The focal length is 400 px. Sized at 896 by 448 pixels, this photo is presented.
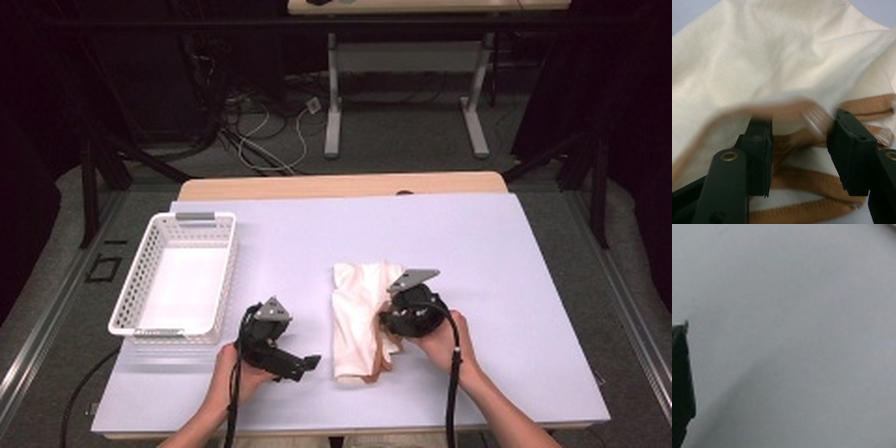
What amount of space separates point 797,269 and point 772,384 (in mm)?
38

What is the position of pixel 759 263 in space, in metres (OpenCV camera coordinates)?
(-0.007, -0.023, 0.129)

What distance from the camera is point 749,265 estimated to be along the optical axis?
12.9 centimetres

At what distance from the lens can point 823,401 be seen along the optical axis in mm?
113

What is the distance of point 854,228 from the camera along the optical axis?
0.14 meters

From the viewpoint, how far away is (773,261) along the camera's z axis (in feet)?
0.42

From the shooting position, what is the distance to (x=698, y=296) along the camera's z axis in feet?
0.41

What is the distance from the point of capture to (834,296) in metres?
0.13

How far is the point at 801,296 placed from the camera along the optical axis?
4.94 inches

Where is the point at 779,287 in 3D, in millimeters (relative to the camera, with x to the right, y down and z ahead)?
(-1, -15, 126)

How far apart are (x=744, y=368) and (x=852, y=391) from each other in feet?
0.10

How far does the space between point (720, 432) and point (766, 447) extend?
1.3 cm

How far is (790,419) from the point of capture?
112 mm

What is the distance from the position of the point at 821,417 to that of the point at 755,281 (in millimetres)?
46

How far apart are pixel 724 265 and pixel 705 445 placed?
5.4cm

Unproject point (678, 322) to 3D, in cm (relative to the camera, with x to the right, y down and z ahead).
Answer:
(-2.9, -0.4, 12.2)

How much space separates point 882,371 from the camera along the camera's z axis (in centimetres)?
11.7

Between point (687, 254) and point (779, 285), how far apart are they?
3.0 centimetres
